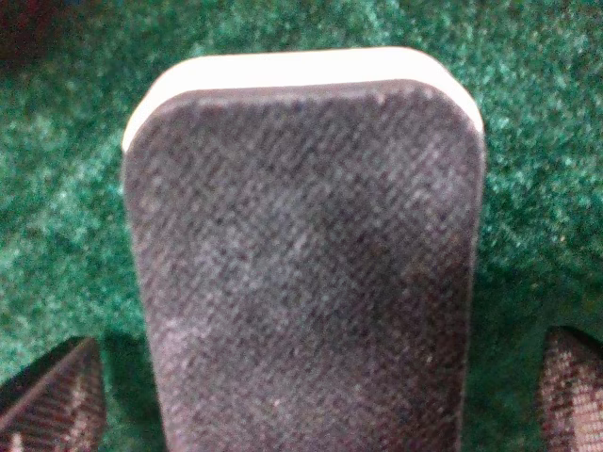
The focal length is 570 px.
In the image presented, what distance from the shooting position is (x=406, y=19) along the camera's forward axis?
0.105m

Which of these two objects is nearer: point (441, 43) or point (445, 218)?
point (445, 218)

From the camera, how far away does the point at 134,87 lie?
0.109 meters

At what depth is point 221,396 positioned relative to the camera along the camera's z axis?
0.321 ft

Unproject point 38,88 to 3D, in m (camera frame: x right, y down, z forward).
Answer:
(-0.050, -0.026, 0.109)

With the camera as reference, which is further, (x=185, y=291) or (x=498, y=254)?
(x=498, y=254)

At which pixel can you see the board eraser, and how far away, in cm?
(301, 245), 8.7 cm

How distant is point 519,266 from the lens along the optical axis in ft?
0.408

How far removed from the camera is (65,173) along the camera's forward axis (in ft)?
0.378

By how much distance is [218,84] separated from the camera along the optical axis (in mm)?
82

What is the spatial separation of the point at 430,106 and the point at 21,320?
3.94 inches

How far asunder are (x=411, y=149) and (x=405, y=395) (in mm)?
43

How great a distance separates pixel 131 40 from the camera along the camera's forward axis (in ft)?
0.348

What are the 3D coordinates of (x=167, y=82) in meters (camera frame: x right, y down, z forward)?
(-0.021, -0.022, 0.088)

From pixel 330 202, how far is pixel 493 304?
6.1 centimetres

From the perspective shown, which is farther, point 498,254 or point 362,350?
point 498,254

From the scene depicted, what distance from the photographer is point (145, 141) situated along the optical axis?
81 millimetres
